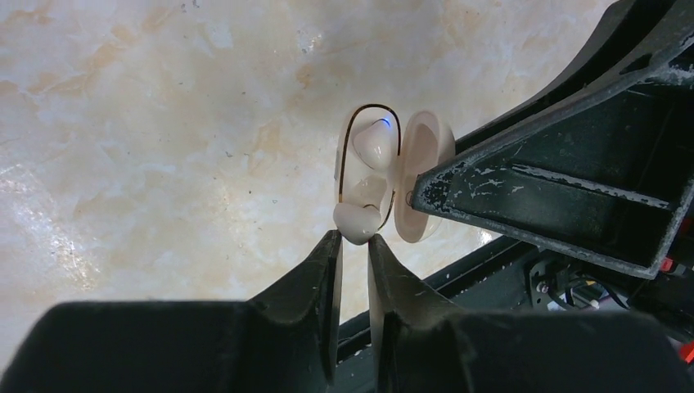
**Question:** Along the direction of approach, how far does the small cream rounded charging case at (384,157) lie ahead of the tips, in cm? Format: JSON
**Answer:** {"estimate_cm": 1.6}

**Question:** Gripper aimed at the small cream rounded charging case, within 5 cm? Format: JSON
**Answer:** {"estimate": true}

